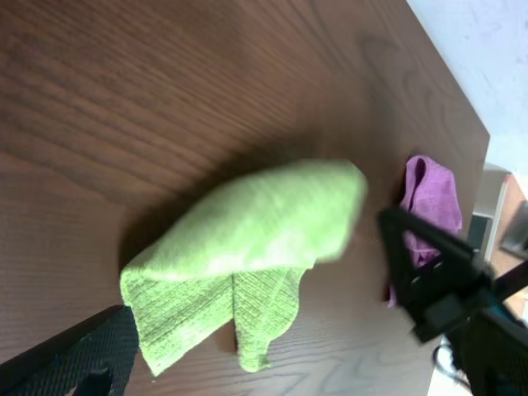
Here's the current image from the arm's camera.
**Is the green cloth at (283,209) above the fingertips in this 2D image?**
Yes.

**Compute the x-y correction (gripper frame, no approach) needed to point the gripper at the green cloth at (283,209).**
It's 1.1 centimeters left and 6.3 centimeters down in the gripper's frame.

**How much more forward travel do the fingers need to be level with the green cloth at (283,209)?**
Estimated 18.6 centimeters.

